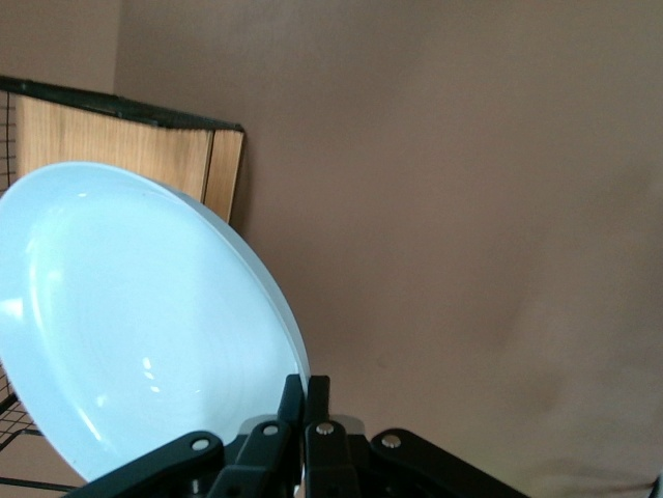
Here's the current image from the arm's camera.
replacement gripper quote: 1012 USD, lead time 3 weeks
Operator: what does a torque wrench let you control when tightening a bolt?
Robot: It lets you control how much torque is applied to the bolt.
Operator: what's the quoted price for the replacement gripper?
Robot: The quoted price is 1012 USD.
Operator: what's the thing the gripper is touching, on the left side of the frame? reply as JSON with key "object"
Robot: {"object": "plate"}
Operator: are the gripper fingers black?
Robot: yes, they're black
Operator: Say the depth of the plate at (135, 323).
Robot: 18.3 centimeters
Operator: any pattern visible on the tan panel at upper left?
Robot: It has a wood grain pattern.
